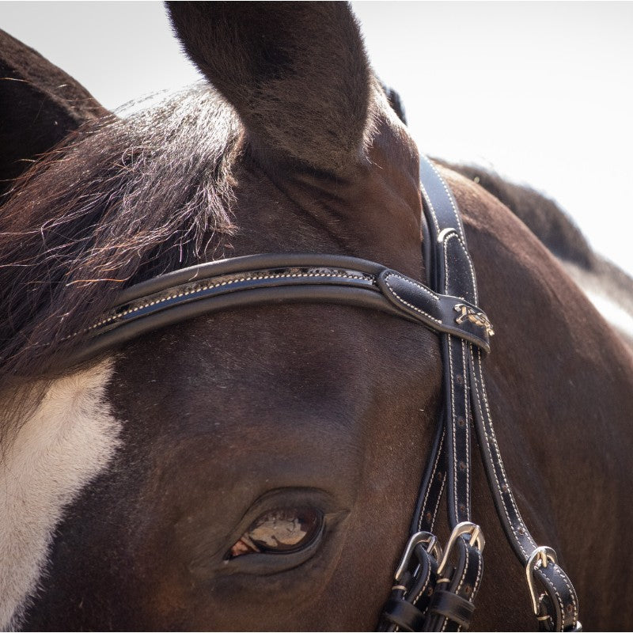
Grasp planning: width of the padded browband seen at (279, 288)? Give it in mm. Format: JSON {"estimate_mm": 23}
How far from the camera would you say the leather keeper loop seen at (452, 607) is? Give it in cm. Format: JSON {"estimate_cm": 46.9}
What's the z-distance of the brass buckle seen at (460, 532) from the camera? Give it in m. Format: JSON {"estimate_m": 0.485}
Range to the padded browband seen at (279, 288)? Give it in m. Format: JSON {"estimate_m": 0.484}
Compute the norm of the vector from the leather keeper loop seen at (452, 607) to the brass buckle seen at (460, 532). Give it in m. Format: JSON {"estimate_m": 0.035}
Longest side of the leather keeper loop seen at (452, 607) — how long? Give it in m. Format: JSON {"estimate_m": 0.019}
